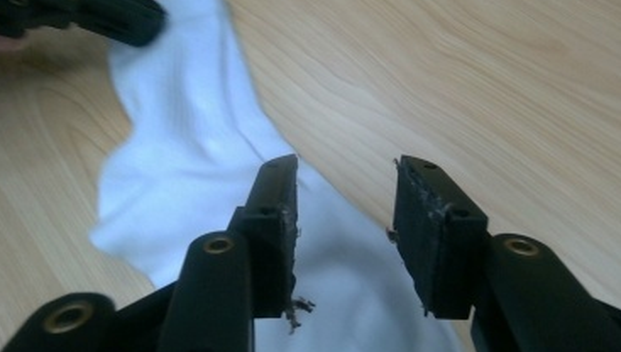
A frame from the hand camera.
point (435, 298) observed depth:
77 mm.
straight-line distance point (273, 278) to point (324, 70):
156 mm.
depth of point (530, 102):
190 mm.
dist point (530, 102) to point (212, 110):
169 mm.
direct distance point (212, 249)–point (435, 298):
47 mm.
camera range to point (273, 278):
75 mm.
